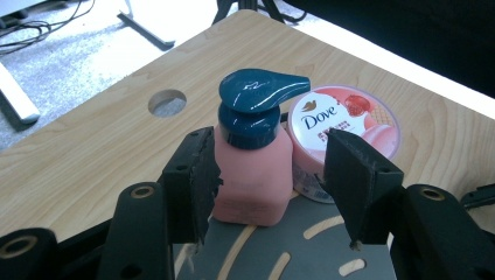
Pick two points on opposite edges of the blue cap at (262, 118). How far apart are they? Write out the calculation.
Physical size ≈ 4.5 cm
Opposite edges: (261, 147), (265, 70)
Size in the image = √((265 - 261)² + (147 - 70)²) = 77 px
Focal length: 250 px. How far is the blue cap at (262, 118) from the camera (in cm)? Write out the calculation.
Depth = focal length · physical size / size in the image = 250 · 4.5 / 77 = 14.6 cm
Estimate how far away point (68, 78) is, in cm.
122.7
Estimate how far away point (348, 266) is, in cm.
21.7
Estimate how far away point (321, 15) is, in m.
1.186
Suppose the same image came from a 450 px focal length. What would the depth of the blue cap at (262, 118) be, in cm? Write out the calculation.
Depth = focal length · physical size / size in the image = 450 · 4.5 / 77 = 26.3 cm
